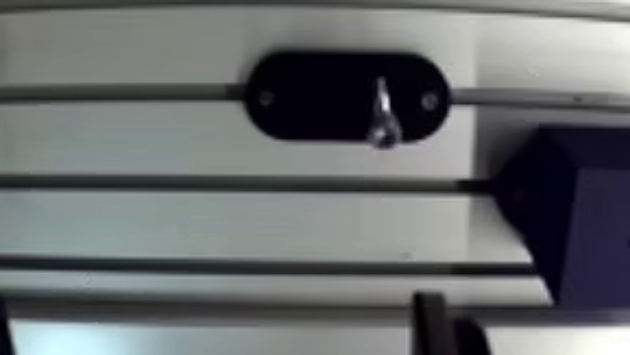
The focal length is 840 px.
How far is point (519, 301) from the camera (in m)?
0.479
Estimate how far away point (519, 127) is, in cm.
43.9
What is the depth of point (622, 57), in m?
0.426
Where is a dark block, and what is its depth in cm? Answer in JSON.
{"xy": [604, 190], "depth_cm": 38.0}
